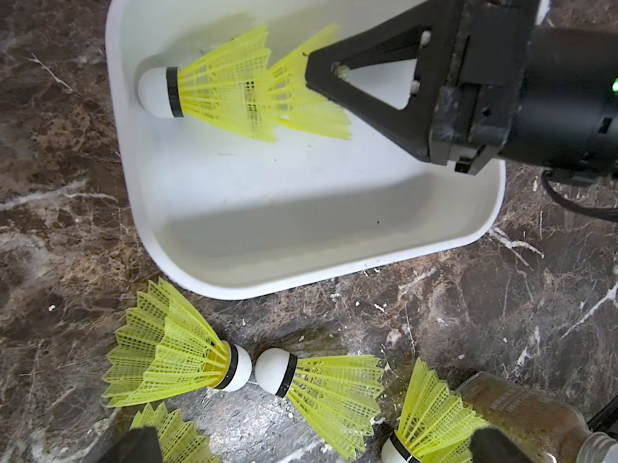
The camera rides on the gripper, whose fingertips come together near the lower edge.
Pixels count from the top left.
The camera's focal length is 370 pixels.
Tell me the distance from the viewpoint to the shuttlecock seen at <171, 357>. Report lengths in cm. Return JSON. -> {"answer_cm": 18.6}
Do we move right or left to line up with the shuttlecock seen at <171, 357>? Return JSON. -> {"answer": "left"}
